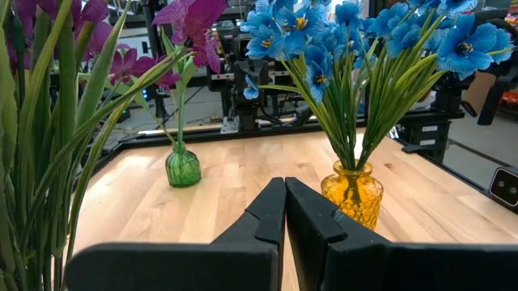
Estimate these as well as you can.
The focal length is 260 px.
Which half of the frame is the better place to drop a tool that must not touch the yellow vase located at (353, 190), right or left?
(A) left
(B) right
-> A
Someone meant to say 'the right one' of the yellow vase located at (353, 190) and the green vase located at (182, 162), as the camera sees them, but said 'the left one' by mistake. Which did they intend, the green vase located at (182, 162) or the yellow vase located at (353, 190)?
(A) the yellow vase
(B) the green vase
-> A
